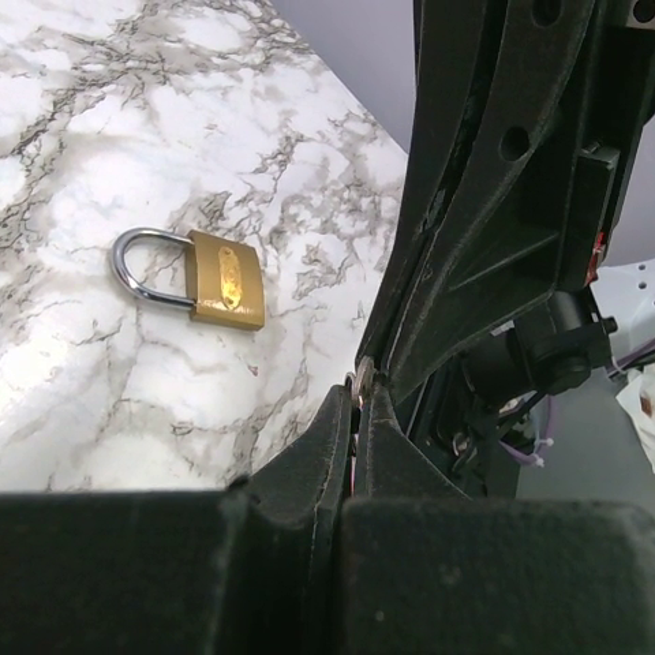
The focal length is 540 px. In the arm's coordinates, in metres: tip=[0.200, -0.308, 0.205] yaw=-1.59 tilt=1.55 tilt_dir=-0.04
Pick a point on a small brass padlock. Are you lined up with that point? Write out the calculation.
Small brass padlock: at (223, 272)
Where the gripper would land if lowered straight down: (122, 551)
Offset right in the image: about 0.008 m
Offset up in the image: about 0.180 m
Image right, in the arm's axes = (cos(yaw), sin(yaw)) = (cos(-1.59), sin(-1.59)) = (-0.019, -1.000)
Image up, in the arm's axes = (-sin(yaw), cos(yaw)) = (1.000, -0.019)
Move = offset right * image right + offset up * image up = 0.008 * (-0.019, -1.000) + 0.180 * (1.000, -0.019) = (0.180, -0.011) m
Target = tip + move = (0.200, -0.308) + (0.180, -0.011) = (0.380, -0.319) m
Distance to move = sqrt(0.180^2 + (-0.011)^2) = 0.180 m
Lined up (within 0.02 m)? 0.180 >= 0.02, so no
